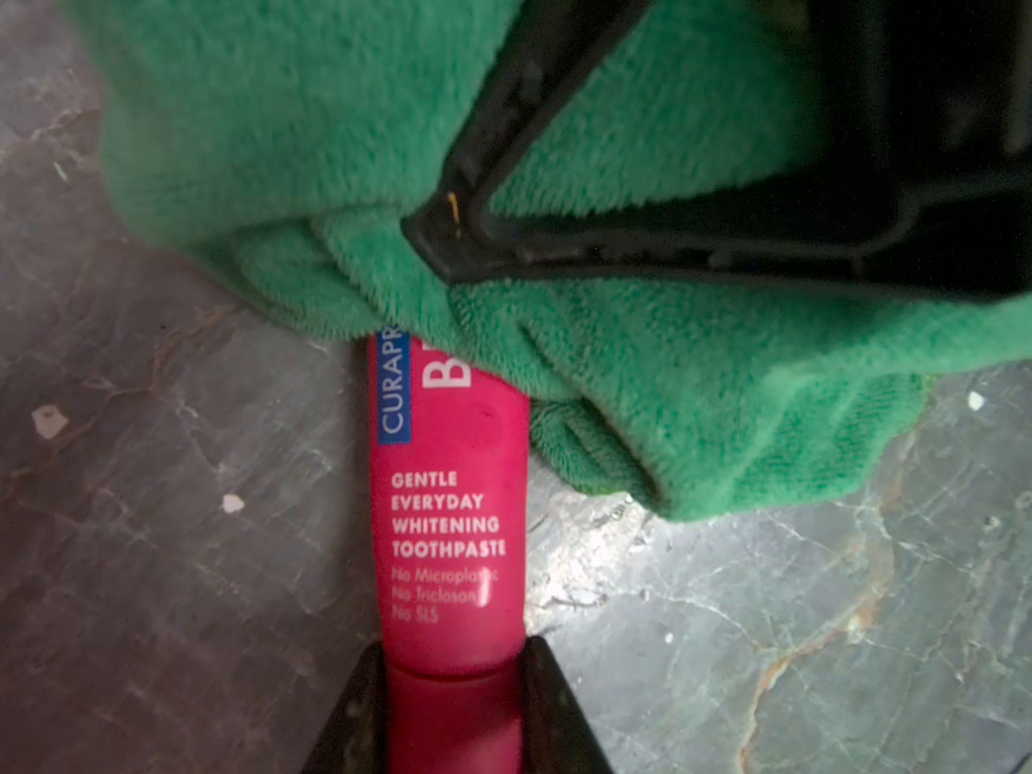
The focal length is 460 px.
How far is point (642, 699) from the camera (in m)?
0.112
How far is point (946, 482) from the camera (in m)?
0.123
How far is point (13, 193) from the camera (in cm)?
10.4
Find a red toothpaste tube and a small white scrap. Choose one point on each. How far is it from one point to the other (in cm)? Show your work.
Red toothpaste tube: pixel (451, 417), depth ≈ 8.4 cm
Small white scrap: pixel (48, 419), depth ≈ 10.3 cm
Difference across the image ≈ 9.1 cm
Depth difference = 10.3 - 8.4 = 1.9 cm
Total distance = √(difference across the image² + depth difference²) = √(9.1² + 1.9²) = 9.3 cm
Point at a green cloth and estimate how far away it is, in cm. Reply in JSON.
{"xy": [718, 400], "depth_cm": 7.6}
